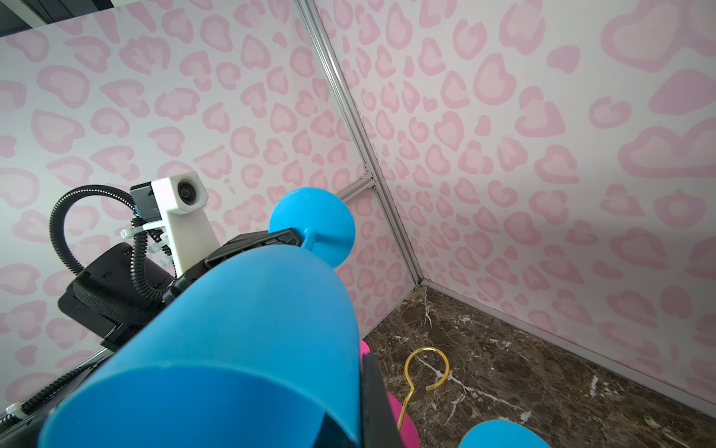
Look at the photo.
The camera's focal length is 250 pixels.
Distance of the surface at 162,101 from the lens (cm)? Digits only.

55.4

From this vantage point, how far off is the surface at 498,155 (cm)? Digits only.

46.5

How far into the scene is the surface at 476,175, counting from the camera (cm)? Digits only.

52.1

How far off is the surface at 586,35 from whoever took this picture (cm)? Digits only.

30.3

